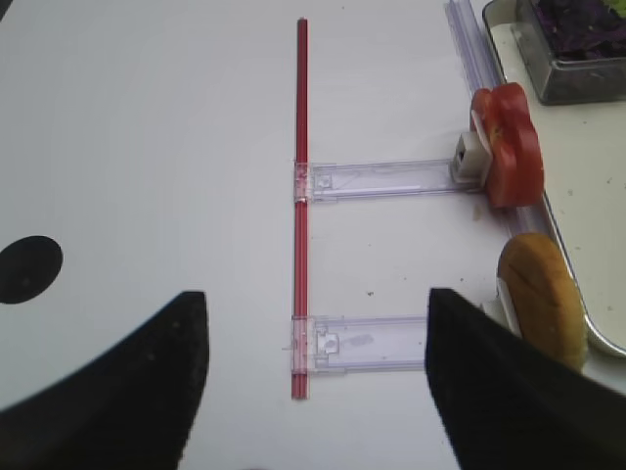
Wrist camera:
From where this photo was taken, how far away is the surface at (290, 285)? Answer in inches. 12.6 inches
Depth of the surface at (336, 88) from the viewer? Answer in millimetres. 408 millimetres
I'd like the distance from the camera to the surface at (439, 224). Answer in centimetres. 33.6 centimetres
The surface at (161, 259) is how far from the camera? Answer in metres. 0.335 metres
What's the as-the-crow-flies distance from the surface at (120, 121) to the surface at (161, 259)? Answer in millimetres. 139 millimetres
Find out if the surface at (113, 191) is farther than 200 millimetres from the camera yep
